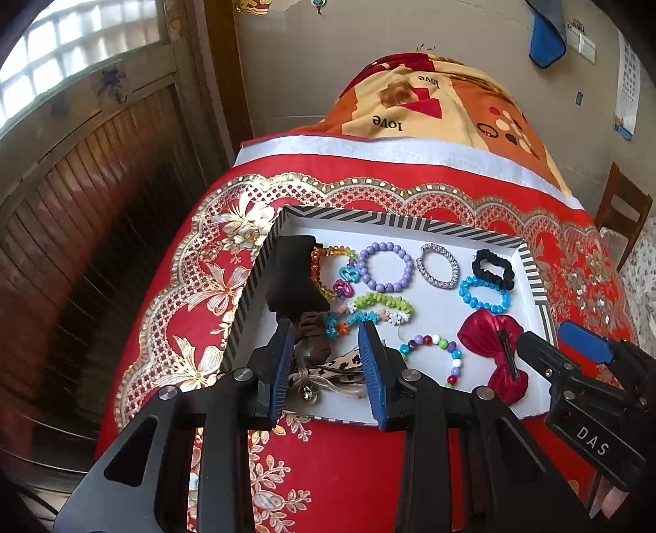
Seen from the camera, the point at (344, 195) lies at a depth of 33.4 cm.
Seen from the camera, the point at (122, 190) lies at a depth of 31.4 cm.
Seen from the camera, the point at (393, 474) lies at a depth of 15.5 cm.
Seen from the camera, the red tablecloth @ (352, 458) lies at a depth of 16.7 cm.
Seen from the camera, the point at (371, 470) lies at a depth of 15.9 cm.
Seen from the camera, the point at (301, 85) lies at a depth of 54.8 cm.
